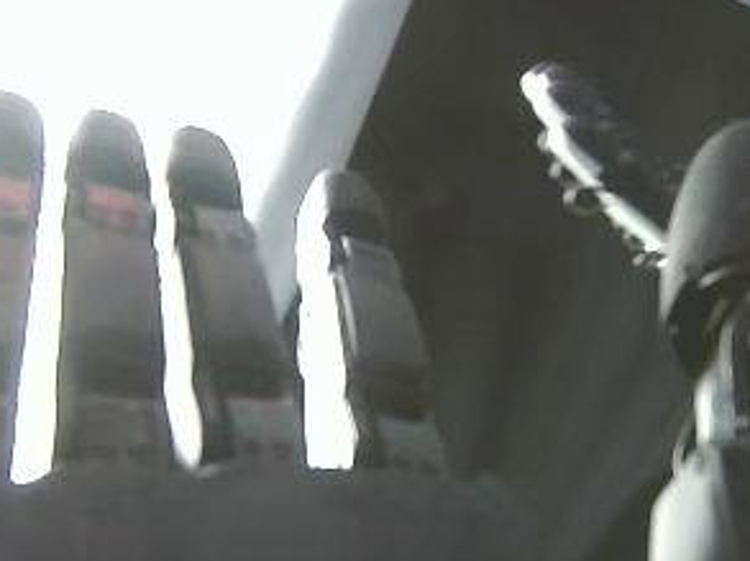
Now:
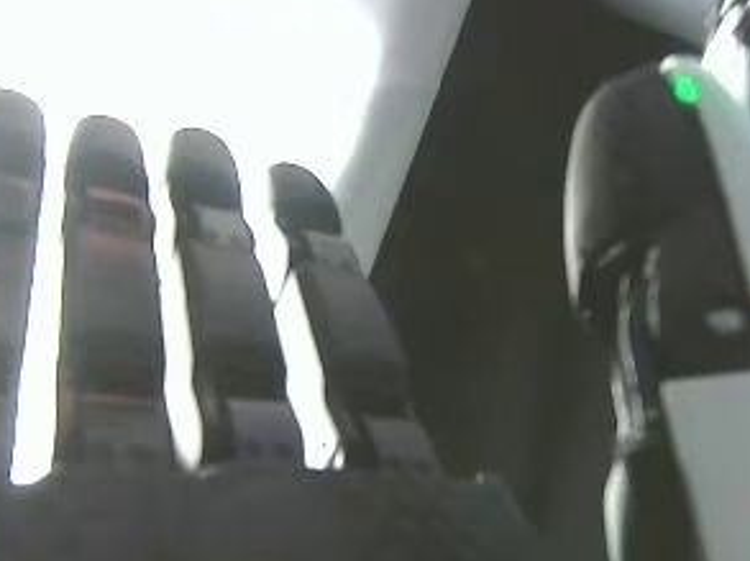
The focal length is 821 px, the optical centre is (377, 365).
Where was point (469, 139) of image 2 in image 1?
[438, 62]
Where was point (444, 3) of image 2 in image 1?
out of view
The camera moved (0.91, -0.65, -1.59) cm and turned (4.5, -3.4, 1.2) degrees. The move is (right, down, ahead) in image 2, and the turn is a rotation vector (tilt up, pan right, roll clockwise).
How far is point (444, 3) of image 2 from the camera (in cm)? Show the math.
Match in image 1: out of view, so can't triangulate
Depth ≈ 73.9 cm
